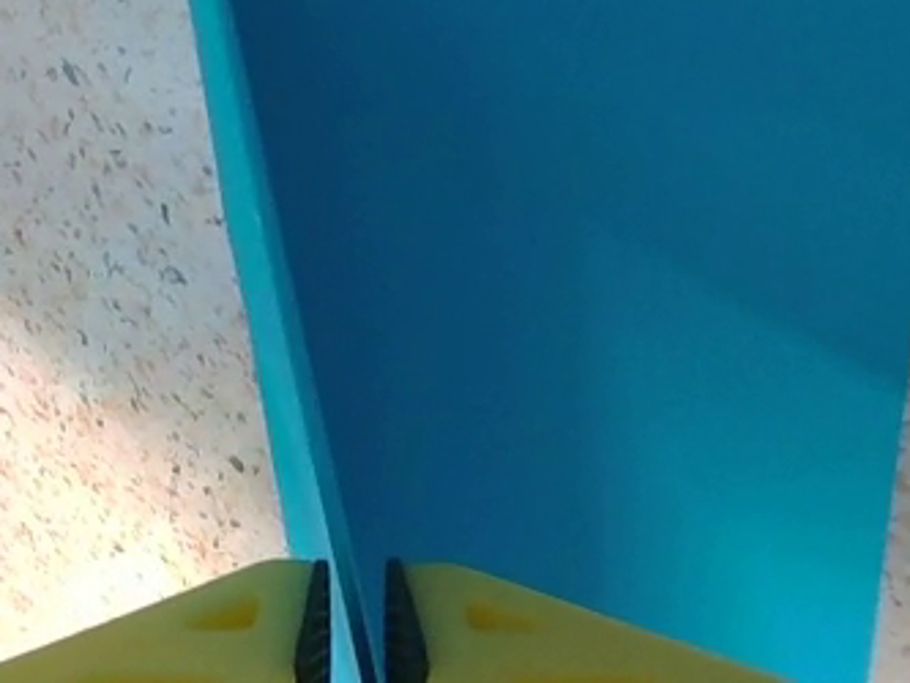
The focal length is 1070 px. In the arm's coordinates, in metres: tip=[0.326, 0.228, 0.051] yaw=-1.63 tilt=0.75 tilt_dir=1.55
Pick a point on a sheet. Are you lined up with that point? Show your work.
Sheet: pixel (616, 148)
Going straight down, the gripper lands at: (594, 405)
Gap right in the picture: about 0.000 m
Gap up in the picture: about 0.031 m
Picture right, in the arm's axes = (cos(yaw), sin(yaw)) = (cos(-1.63), sin(-1.63)) = (-0.059, -0.998)
Picture up, in the arm's axes = (-sin(yaw), cos(yaw)) = (0.998, -0.059)
Move = gap right * picture right + gap up * picture up = 0.000 * (-0.059, -0.998) + 0.031 * (0.998, -0.059) = (0.031, -0.002) m
New position = tip + move = (0.326, 0.228) + (0.031, -0.002) = (0.357, 0.226) m
Distance to move = sqrt(0.031^2 + (-0.002)^2) = 0.031 m
Lined up (within 0.02 m)? 0.031 >= 0.02, so no
